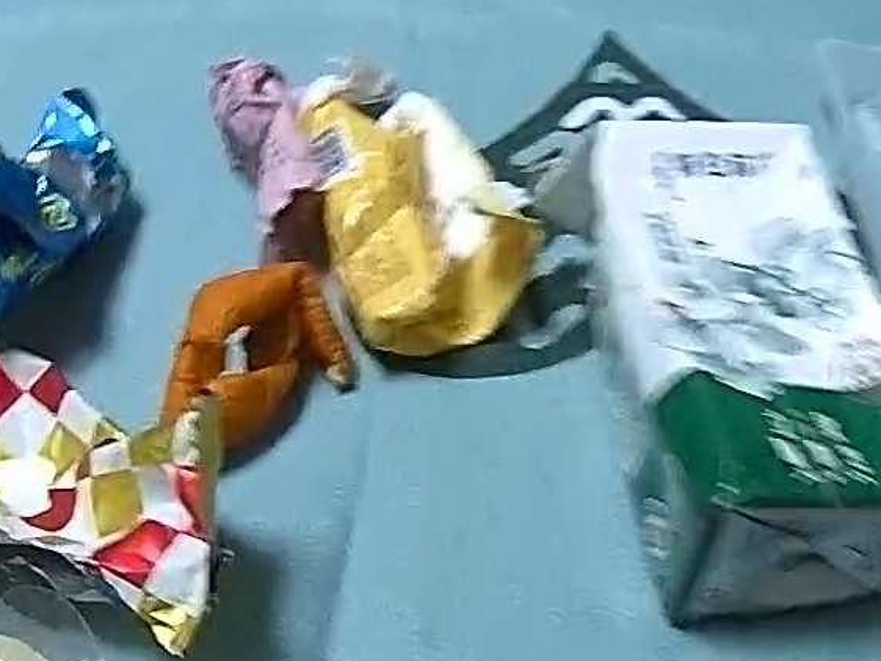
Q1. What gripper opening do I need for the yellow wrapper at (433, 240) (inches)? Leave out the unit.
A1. 1.8

